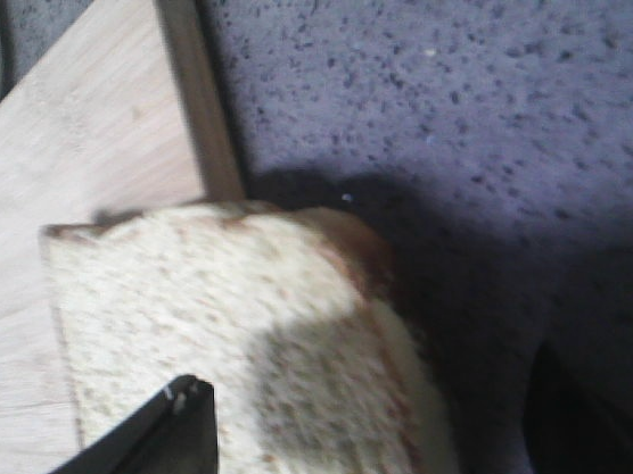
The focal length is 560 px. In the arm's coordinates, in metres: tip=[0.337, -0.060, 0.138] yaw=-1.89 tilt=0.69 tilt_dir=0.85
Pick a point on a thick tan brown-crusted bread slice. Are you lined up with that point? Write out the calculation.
Thick tan brown-crusted bread slice: pixel (254, 298)
Spot straight below the gripper: (372, 412)
Gap right in the picture ≈ -0.033 m
Gap up in the picture ≈ 0.022 m
Picture right, in the arm's axes = (cos(yaw), sin(yaw)) = (cos(-1.89), sin(-1.89)) = (-0.314, -0.949)
Picture up, in the arm's axes = (-sin(yaw), cos(yaw)) = (0.949, -0.314)
Move = gap right × picture right + gap up × picture up = -0.033 × (-0.314, -0.949) + 0.022 × (0.949, -0.314) = (0.031, 0.024) m
New position = tip + move = (0.337, -0.060) + (0.031, 0.024) = (0.368, -0.036) m
Distance to move = √(0.031² + 0.024²) = 0.039 m
Lined up (within 0.02 m)? 0.039 ≥ 0.02, so no
